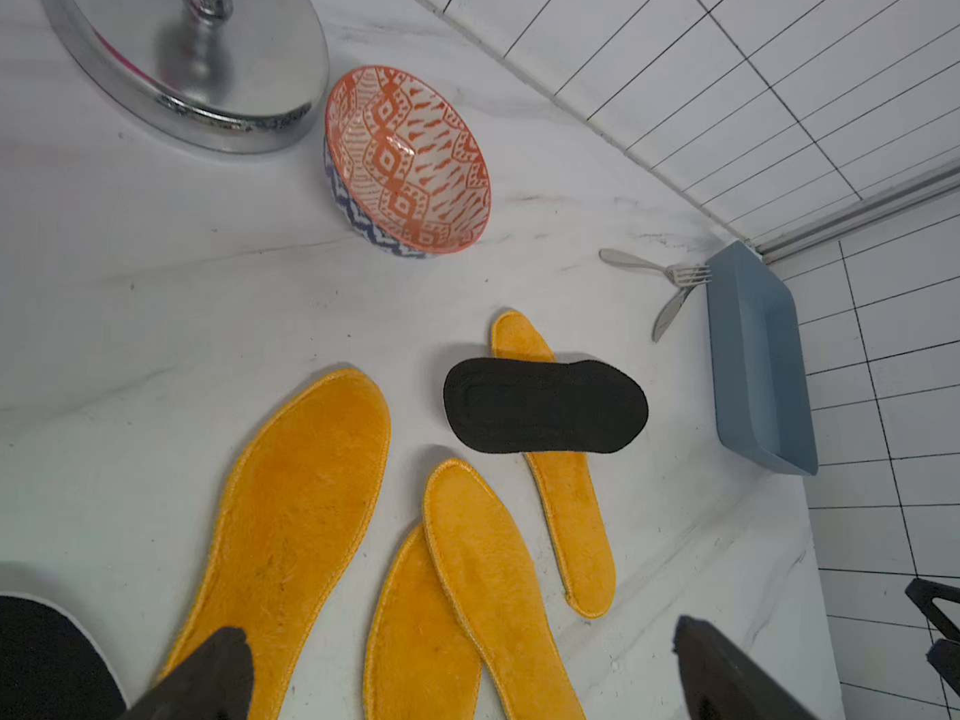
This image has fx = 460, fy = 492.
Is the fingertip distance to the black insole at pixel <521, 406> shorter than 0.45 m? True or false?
true
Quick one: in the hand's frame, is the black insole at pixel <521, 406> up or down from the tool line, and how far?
0.088 m down
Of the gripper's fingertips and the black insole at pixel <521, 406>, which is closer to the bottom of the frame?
the gripper's fingertips
